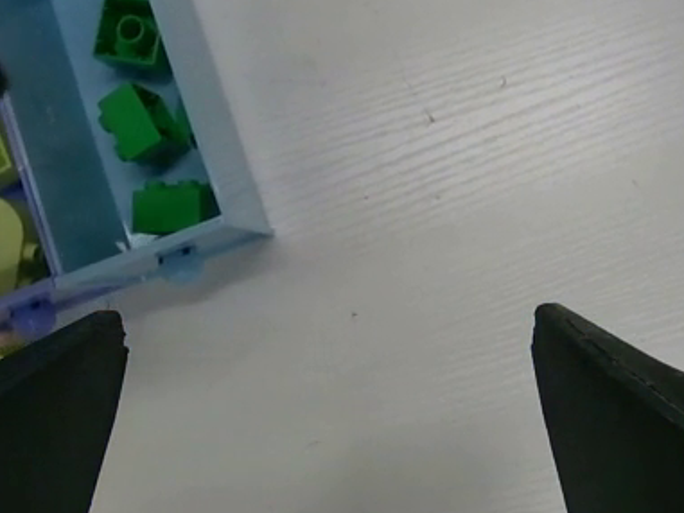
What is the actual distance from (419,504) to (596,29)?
0.776 ft

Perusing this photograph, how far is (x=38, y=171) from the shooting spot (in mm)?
293

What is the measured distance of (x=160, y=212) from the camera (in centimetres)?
31.6

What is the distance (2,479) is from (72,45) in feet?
1.008

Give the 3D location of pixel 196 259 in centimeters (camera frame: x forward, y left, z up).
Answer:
(31.2, 6.3, -0.1)

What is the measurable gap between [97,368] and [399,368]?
0.215 metres

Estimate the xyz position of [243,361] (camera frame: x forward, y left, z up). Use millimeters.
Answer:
(345, 48, -50)

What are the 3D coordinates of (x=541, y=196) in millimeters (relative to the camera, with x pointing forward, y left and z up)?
(327, -92, 28)

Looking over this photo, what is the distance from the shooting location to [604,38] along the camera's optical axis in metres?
0.325

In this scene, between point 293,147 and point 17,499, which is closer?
point 17,499

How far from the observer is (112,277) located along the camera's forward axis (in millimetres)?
300

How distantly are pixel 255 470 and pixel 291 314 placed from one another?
77 mm

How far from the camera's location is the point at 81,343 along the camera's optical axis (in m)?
0.128

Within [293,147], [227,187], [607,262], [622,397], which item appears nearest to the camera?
[622,397]

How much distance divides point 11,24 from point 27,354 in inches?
9.78

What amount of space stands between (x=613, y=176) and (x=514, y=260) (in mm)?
59

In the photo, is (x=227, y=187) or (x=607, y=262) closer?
(x=227, y=187)

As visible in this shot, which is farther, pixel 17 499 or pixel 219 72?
pixel 219 72

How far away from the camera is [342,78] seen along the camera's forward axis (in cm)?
34.2

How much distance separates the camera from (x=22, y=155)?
0.287 meters

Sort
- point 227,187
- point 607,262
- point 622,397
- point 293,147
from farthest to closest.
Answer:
point 293,147, point 607,262, point 227,187, point 622,397

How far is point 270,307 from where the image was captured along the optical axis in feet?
1.129

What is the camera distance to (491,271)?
0.329m
